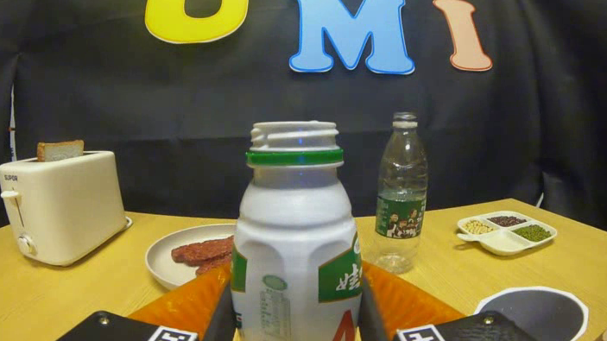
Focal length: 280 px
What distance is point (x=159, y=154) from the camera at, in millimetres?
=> Point (x=159, y=154) sits about 613 mm away.
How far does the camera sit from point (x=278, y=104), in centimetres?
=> Estimated at 65.1 cm.
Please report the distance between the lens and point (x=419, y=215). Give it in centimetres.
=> It's about 30.8 cm away.
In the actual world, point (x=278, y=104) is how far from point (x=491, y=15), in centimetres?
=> Close to 82.6 cm.
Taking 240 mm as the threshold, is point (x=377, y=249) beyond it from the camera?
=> Yep
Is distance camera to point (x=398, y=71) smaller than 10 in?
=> Nope
